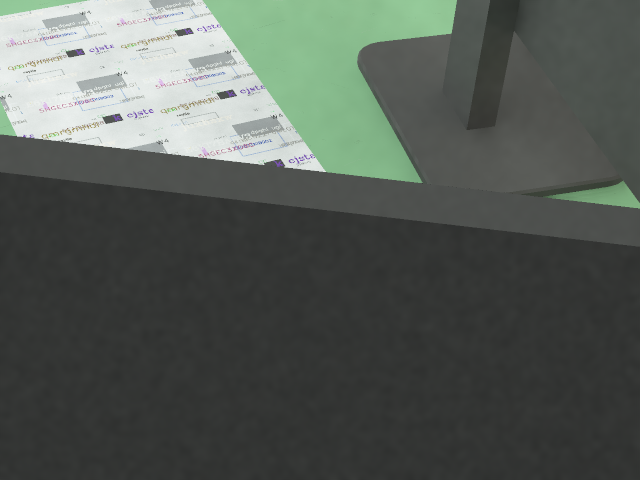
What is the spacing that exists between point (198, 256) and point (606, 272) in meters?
0.140

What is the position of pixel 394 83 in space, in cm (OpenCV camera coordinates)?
(6.3, -13.2, 111.3)

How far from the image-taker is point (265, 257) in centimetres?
45.7

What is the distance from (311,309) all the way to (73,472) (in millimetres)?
144

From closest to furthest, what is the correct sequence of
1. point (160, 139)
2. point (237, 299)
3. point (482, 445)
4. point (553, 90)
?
point (237, 299) → point (482, 445) → point (160, 139) → point (553, 90)

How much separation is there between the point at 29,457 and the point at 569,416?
0.219m

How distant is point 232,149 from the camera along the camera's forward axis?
1.047m

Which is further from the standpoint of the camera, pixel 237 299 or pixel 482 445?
pixel 482 445

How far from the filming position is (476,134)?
1.069 metres

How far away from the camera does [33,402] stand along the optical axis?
520 millimetres

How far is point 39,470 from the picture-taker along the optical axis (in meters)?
0.549

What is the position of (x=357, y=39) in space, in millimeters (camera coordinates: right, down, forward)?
(33, -178, 1177)

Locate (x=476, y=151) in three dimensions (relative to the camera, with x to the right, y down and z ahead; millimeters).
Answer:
(124, -70, 1052)

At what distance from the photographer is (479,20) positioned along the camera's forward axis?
1.015 metres

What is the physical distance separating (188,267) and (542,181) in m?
0.609

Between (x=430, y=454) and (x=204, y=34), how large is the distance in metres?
0.714

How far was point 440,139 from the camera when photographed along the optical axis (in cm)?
106.0

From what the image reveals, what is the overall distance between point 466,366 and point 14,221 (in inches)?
6.67

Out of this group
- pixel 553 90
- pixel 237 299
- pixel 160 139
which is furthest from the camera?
pixel 553 90

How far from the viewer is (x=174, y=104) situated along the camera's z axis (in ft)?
3.563

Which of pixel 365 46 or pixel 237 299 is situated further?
pixel 365 46

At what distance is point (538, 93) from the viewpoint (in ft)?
3.666
